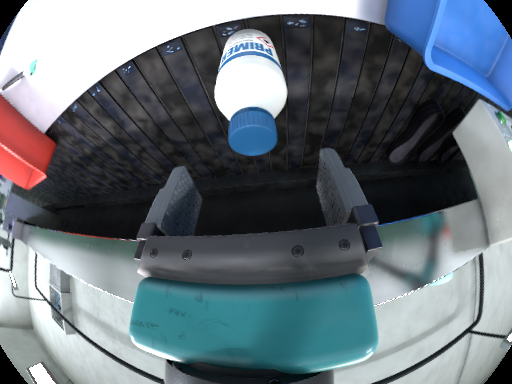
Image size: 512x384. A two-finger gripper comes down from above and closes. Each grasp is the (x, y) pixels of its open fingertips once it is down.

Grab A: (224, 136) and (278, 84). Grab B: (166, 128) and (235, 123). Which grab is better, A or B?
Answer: A

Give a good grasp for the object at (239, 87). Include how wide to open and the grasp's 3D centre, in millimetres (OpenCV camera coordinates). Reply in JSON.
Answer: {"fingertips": [[214, 110], [289, 106]], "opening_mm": 63, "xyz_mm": [-4, -70, 138]}

